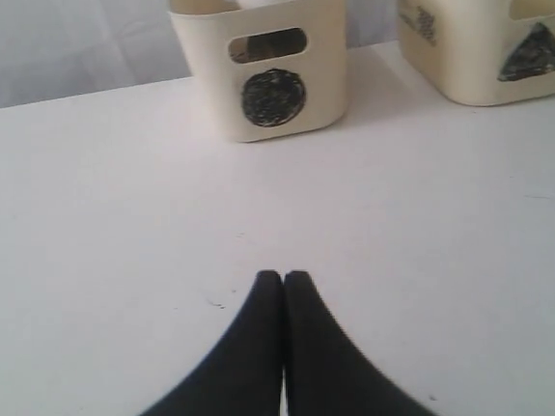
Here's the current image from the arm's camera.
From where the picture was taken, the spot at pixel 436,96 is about 53.9 centimetres away.
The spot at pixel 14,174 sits 53.4 centimetres from the camera.
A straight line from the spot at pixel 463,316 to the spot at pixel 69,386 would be 24.8 centimetres long.
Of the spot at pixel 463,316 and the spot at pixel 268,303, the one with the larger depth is the spot at pixel 463,316.
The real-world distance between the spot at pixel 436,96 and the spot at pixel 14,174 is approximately 48.3 centimetres.
